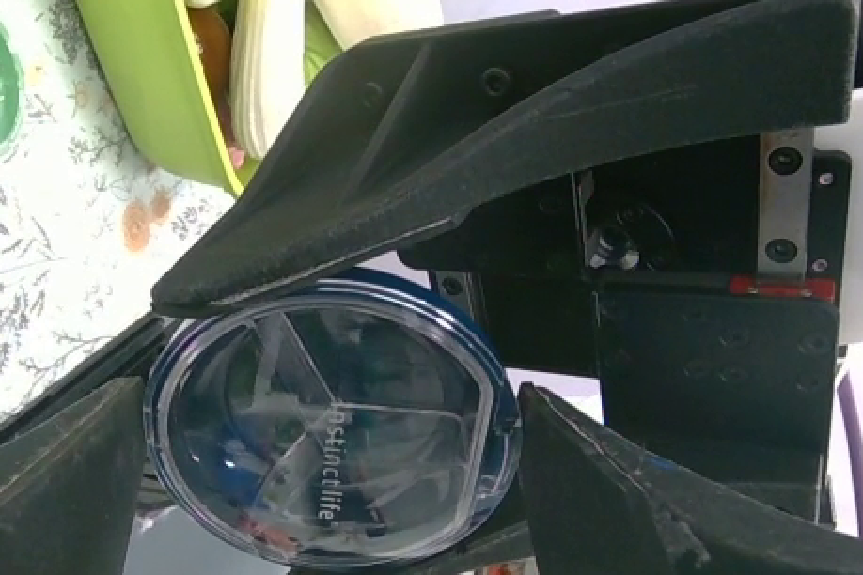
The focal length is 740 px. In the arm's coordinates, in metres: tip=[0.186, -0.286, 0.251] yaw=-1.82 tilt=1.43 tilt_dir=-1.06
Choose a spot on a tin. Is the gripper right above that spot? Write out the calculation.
Tin: pixel (326, 446)
Going straight down, the gripper lands at: (332, 400)
Offset right in the picture ≈ -0.004 m
Offset up in the picture ≈ -0.008 m
Picture right, in the arm's axes = (cos(yaw), sin(yaw)) = (cos(-1.82), sin(-1.82)) = (-0.247, -0.969)
Picture up, in the arm's axes = (-sin(yaw), cos(yaw)) = (0.969, -0.247)
Move = offset right × picture right + offset up × picture up = -0.004 × (-0.247, -0.969) + (-0.008) × (0.969, -0.247) = (-0.007, 0.006) m
New position = tip + move = (0.186, -0.286) + (-0.007, 0.006) = (0.179, -0.280) m
Length of the move = √((-0.007)² + 0.006²) = 0.009 m
Lined up (within 0.02 m)? 0.009 < 0.02, so yes
